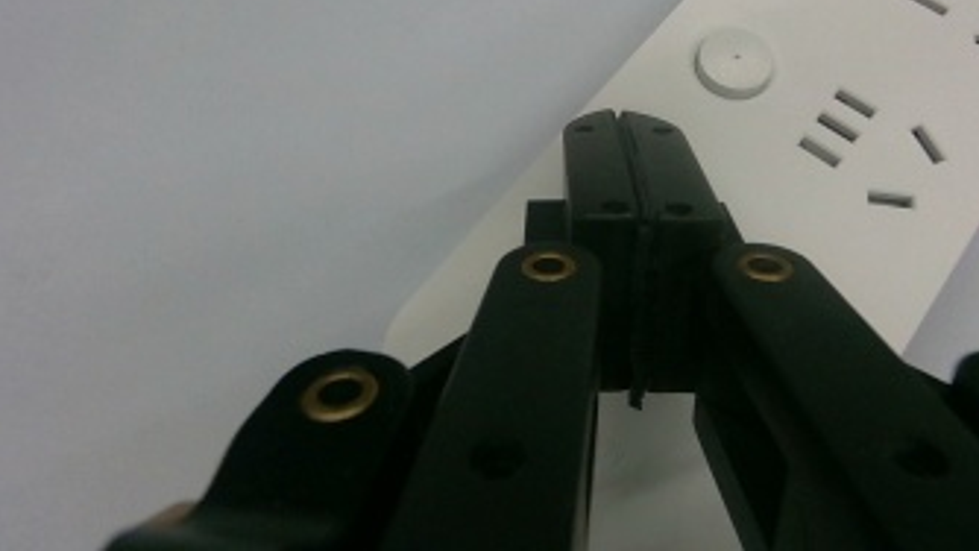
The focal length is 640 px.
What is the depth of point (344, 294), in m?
0.14
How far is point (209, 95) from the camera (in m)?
0.17
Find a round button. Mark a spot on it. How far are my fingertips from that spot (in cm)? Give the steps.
Where the fingertips would meet: pixel (628, 210), depth ≈ 11.2 cm
Round button: pixel (734, 63), depth ≈ 12.5 cm
Ahead = object depth − fingertip depth = 12.5 − 11.2 = 1.3 cm
Right of the fingertips ≈ 2.2 cm
Down from the fingertips ≈ -2.9 cm
Distance = √(ahead² + right² + down²) = √(1.3² + 2.2² + (-2.9)²) = 3.9 cm
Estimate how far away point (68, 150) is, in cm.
16.1
